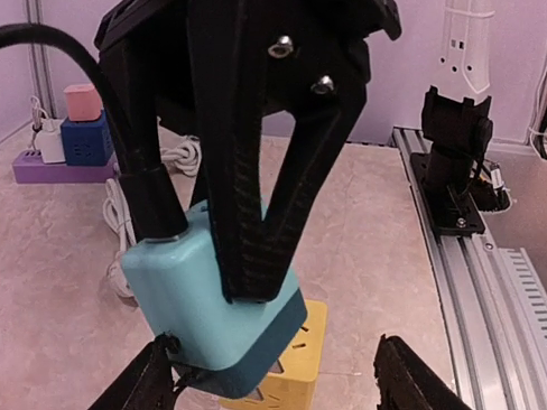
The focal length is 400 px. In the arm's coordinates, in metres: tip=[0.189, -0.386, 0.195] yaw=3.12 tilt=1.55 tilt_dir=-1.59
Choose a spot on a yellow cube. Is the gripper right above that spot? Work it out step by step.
Yellow cube: pixel (281, 397)
Going straight down, the gripper lands at: (273, 358)
Error right in the image ≈ 0.009 m
Error up in the image ≈ 0.056 m (as if seen from straight overhead; perspective puts the point's pixel below the landing spot)
Image right, in the arm's axes = (cos(yaw), sin(yaw)) = (cos(3.12), sin(3.12)) = (-1.000, 0.022)
Image up, in the arm's axes = (-sin(yaw), cos(yaw)) = (-0.022, -1.000)
Move = error right × image right + error up × image up = 0.009 × (-1.000, 0.022) + 0.056 × (-0.022, -1.000) = (-0.010, -0.056) m
Goal = tip + move = (0.189, -0.386) + (-0.010, -0.056) = (0.179, -0.442) m
Distance to move = √((-0.010)² + (-0.056)²) = 0.057 m
Lined up (within 0.02 m)? 0.057 ≥ 0.02, so no
